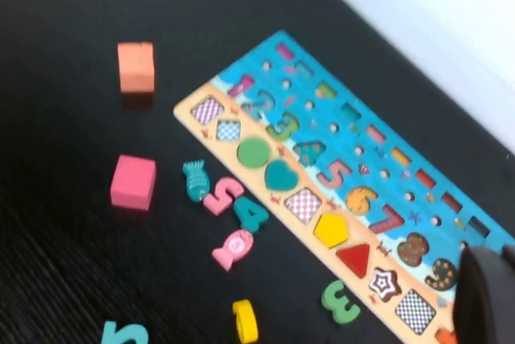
The true width of the teal heart at x=281, y=179 is 4 cm.
From the viewpoint of this photo, the teal heart at x=281, y=179 is 57 cm away.
